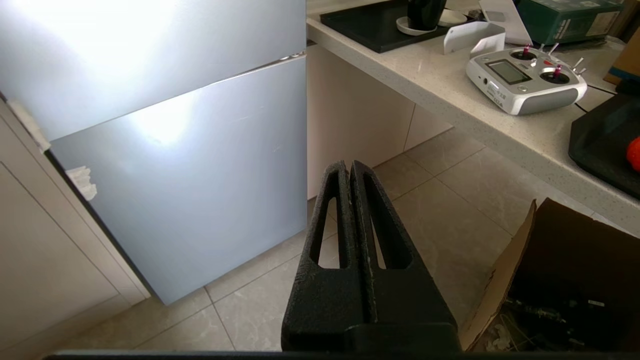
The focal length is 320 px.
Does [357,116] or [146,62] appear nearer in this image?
[146,62]

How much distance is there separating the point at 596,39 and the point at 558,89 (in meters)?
0.41

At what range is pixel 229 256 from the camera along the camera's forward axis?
1178mm

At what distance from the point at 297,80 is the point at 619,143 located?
0.70m

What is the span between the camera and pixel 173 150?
2.612 feet

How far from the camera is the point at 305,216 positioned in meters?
1.30

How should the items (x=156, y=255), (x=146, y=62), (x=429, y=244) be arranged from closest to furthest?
(x=146, y=62) → (x=156, y=255) → (x=429, y=244)

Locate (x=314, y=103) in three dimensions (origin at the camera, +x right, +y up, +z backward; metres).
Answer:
(-0.017, 0.251, -1.104)

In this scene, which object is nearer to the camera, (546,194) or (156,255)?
(156,255)

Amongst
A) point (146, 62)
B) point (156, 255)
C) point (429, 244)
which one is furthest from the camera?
point (429, 244)

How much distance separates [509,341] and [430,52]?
100.5cm

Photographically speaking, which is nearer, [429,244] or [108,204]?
[108,204]

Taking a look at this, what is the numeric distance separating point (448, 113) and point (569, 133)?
0.635 feet

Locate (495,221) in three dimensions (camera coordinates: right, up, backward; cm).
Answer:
(79.2, -19.7, -145.9)

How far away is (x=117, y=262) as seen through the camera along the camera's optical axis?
3.302 ft

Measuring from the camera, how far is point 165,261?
3.300 feet

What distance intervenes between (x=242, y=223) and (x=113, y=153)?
0.48 m

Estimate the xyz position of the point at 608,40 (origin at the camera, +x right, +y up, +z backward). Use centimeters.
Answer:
(71.5, 33.6, -80.2)

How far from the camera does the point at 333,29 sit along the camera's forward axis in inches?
33.60

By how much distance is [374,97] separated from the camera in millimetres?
1270

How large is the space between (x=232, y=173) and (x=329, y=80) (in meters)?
0.44

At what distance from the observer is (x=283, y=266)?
1.28 metres

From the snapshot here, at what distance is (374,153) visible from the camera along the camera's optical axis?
1.51 metres
